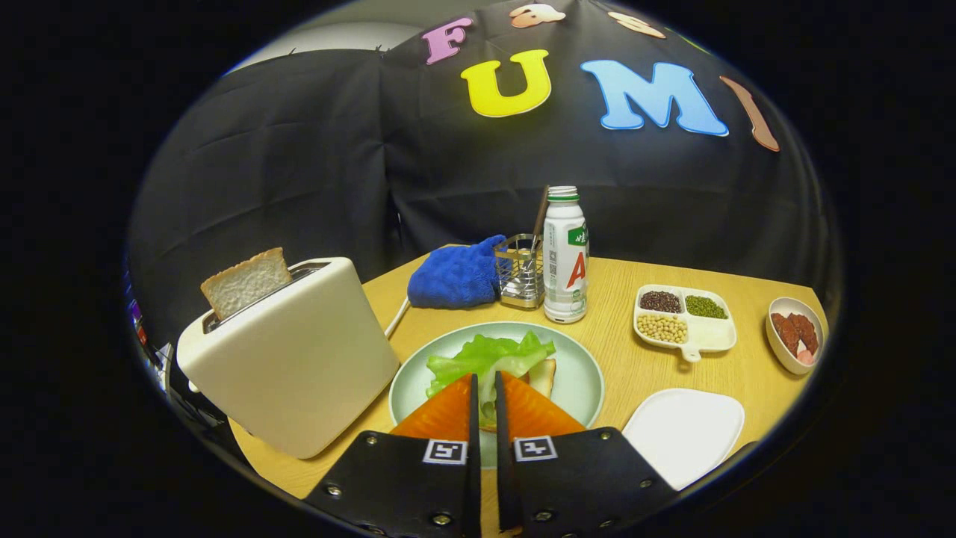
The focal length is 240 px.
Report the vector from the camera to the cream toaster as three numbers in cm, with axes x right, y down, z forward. (-15.3, 7.6, 14.6)
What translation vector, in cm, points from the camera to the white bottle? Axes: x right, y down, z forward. (9.9, -2.9, 29.2)
